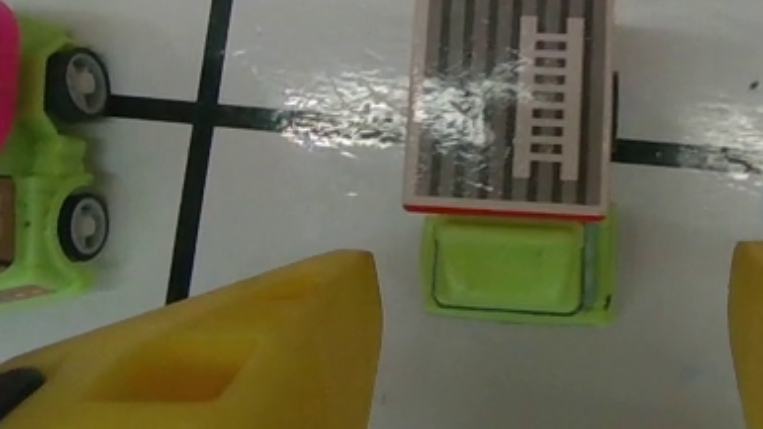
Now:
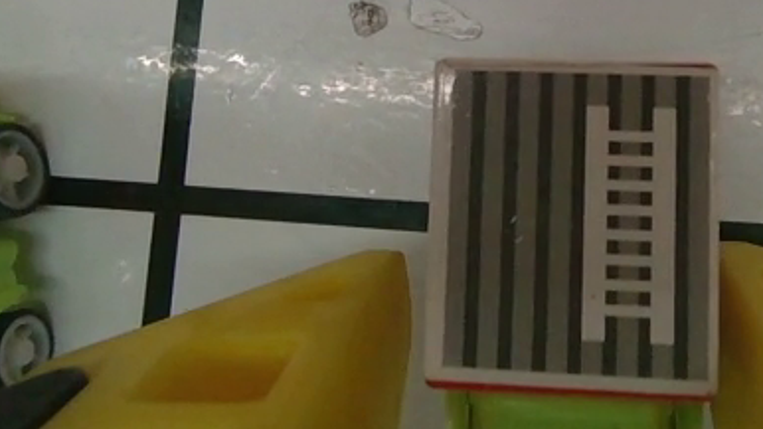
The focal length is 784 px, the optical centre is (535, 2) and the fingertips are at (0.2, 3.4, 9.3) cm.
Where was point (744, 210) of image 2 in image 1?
[654, 131]
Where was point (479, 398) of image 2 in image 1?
[441, 231]
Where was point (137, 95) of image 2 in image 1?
[182, 33]
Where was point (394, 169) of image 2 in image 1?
[382, 92]
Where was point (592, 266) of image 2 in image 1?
[522, 126]
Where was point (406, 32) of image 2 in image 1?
out of view
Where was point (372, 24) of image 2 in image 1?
out of view
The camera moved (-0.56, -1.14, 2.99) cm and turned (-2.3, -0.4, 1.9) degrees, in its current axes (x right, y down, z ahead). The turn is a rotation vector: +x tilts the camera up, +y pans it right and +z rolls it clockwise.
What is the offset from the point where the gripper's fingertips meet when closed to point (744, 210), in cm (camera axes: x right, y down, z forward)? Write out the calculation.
Same point in image 1: (654, 131)
Lens distortion: small
With the camera's turn undone = (654, 131) rotated by (2.3, 0.4, -1.9) degrees = (663, 95)
Parallax in y = 95 - 210 = -115 px
Pixels from centre = 95 - 2 = 93 px
Depth = (focal length × move down - pixels from centre × move ahead) / parallax = (784 × (-1.14) - 93 × 2.99) / (-115) = (-893.76 - 278.07) / (-115) = -1171.83 / (-115) = 10.2 cm
Right of the camera = (x - centre x) × depth / focal length = (744 - 535) × 10.2 / 784 = 2.7 cm
Down from the camera = (y - centre y) × depth / focal length = (210 - 2) × 10.2 / 784 = 2.7 cm
From the fingertips = (right, down, depth) - fingertips = (2.7, 2.7, 10.2) - (0.2, 3.4, 9.3) = (2.5, -0.7, 0.9) cm
If I closed now, would that point be between the fingertips? maybe
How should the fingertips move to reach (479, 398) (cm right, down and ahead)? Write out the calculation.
Same point in image 1: (441, 231)
Lens distortion: small
With the camera's turn undone = (441, 231) rotated by (2.3, 0.4, -1.9) degrees = (455, 200)
Parallax in y = 200 - 398 = -198 px
Pixels from centre = 200 - 2 = 198 px
Depth = (focal length × move down - pixels from centre × move ahead) / parallax = (784 × (-1.14) - 198 × 2.99) / (-198) = (-893.76 - 592.02) / (-198) = -1485.78 / (-198) = 7.5 cm
Right of the camera = (x - centre x) × depth / focal length = (479 - 535) × 7.5 / 784 = -0.5 cm
Down from the camera = (y - centre y) × depth / focal length = (398 - 2) × 7.5 / 784 = 3.8 cm
From the fingertips = (right, down, depth) - fingertips = (-0.5, 3.8, 7.5) - (0.2, 3.4, 9.3) = (-0.7, 0.4, -1.8) cm
If I closed now, would that point be between the fingertips? yes
